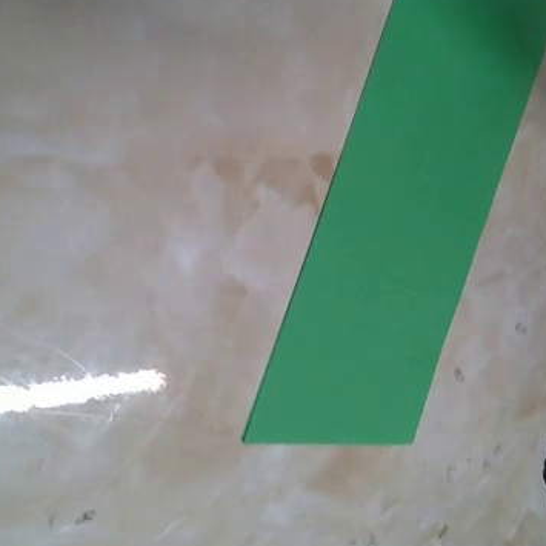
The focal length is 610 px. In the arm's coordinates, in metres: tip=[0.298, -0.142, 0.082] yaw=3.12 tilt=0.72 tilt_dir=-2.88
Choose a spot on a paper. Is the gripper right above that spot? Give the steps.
Paper: pixel (419, 182)
Where the gripper would land: (65, 301)
Error right in the image: about 0.135 m
Error up in the image: about 0.012 m
Image right, in the arm's axes = (cos(yaw), sin(yaw)) = (cos(3.12), sin(3.12)) = (-1.000, 0.022)
Image up, in the arm's axes = (-sin(yaw), cos(yaw)) = (-0.022, -1.000)
Move = error right * image right + error up * image up = 0.135 * (-1.000, 0.022) + 0.012 * (-0.022, -1.000) = (-0.135, -0.009) m
Target = tip + move = (0.298, -0.142) + (-0.135, -0.009) = (0.163, -0.151) m
Distance to move = sqrt((-0.135)^2 + (-0.009)^2) = 0.135 m
Lined up (within 0.02 m)? 0.135 >= 0.02, so no
